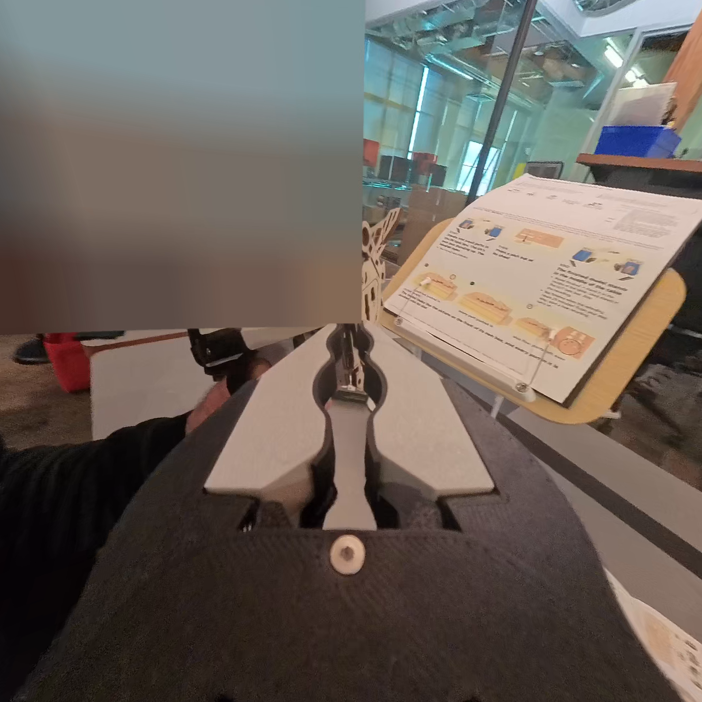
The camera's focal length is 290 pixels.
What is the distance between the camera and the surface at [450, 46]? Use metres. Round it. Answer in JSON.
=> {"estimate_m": 4.25}
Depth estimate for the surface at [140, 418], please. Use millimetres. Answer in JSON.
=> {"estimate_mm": 453}
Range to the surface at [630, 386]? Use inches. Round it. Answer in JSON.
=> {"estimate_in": 67}
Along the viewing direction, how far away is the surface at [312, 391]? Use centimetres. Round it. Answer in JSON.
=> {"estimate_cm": 9}
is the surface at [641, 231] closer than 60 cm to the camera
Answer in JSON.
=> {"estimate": true}
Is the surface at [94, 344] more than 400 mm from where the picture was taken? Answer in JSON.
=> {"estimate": true}
